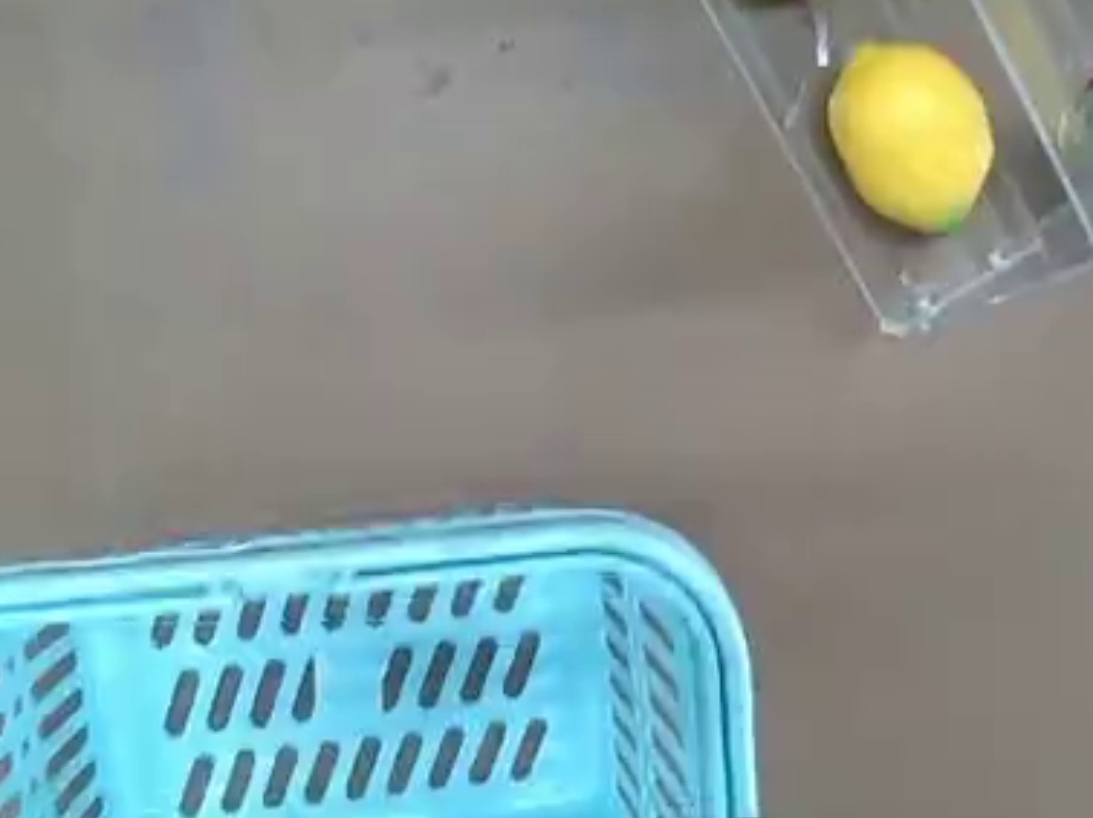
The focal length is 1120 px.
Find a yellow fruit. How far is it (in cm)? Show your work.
Location: (906, 119)
Endpoints: (833, 95), (986, 171)
Apparent size = sqrt((986 - 833)**2 + (171 - 95)**2) = 171 px
Actual size ~ 7.5 cm
Distance from the camera = focal length * actual size / apparent size = 1120 * 7.5 / 171 = 49.1 cm
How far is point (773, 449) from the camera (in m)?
0.564
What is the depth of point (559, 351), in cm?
54.9
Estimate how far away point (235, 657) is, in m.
0.570
